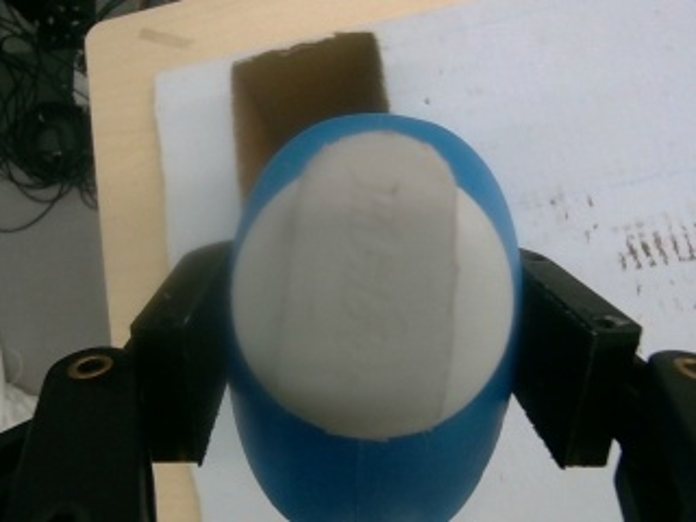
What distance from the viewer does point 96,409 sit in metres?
0.061

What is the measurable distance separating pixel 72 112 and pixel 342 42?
1130 mm

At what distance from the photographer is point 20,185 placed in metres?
1.216

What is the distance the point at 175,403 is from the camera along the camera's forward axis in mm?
74

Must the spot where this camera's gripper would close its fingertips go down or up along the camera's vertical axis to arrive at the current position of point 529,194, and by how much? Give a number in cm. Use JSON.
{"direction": "up", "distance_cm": 6.8}

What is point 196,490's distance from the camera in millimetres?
441

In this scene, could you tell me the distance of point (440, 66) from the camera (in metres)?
0.464

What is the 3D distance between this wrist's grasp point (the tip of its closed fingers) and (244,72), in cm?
24.7

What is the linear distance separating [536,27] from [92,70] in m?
0.474

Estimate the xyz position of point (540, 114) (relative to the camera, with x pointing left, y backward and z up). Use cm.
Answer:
(-17.7, -45.0, 13.6)

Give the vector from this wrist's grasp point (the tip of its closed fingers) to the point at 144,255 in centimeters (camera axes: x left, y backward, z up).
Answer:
(21.8, -37.4, 1.3)

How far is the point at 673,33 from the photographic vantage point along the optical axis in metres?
0.447

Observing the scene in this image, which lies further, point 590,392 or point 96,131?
point 96,131

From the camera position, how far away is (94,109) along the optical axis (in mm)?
513

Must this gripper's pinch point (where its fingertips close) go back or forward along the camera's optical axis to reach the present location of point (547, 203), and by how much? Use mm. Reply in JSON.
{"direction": "forward", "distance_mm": 326}

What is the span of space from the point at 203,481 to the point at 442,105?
1.396 ft

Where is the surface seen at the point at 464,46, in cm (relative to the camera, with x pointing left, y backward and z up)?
(-11.2, -46.4, 20.7)

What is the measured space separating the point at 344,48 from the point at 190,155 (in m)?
0.242

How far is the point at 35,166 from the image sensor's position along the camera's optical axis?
45.76 inches

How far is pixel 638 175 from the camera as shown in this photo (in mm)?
436

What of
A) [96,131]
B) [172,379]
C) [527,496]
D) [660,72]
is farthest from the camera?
[96,131]

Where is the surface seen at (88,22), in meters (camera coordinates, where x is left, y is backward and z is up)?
(0.674, -1.171, 0.619)

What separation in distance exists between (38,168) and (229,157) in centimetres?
97.4

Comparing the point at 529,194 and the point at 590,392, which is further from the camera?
the point at 529,194

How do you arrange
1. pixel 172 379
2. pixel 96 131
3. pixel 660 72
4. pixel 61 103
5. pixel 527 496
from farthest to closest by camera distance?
1. pixel 61 103
2. pixel 96 131
3. pixel 660 72
4. pixel 527 496
5. pixel 172 379

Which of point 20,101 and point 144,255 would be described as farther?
point 20,101

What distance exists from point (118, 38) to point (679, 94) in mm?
572
